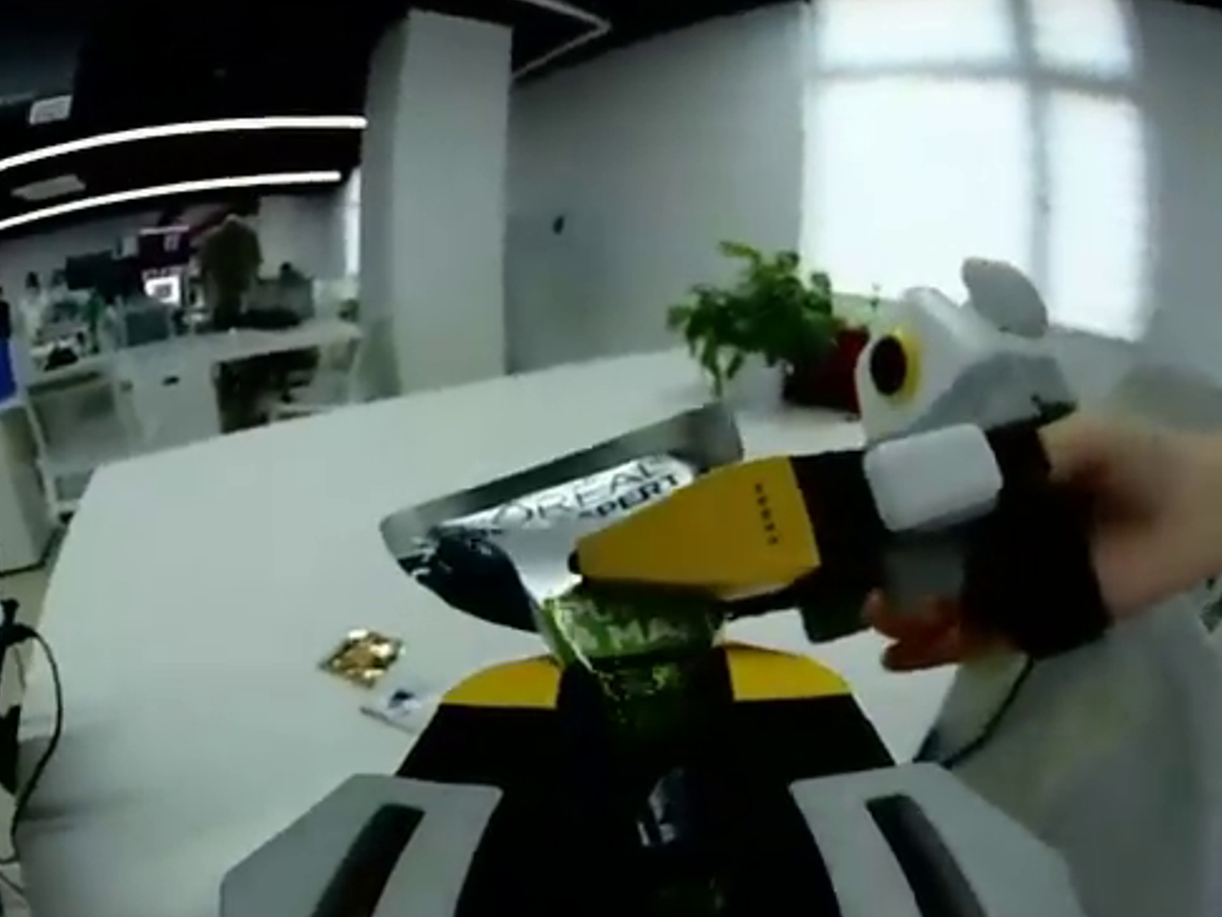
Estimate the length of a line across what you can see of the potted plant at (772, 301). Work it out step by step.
Real size ≈ 36.8 cm
Endpoints: (679, 334), (827, 283)
Apparent size = √((827 − 679)² + (334 − 283)²) = 157 px
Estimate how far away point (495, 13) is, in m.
2.603
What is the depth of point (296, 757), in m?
0.258
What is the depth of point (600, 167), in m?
3.246
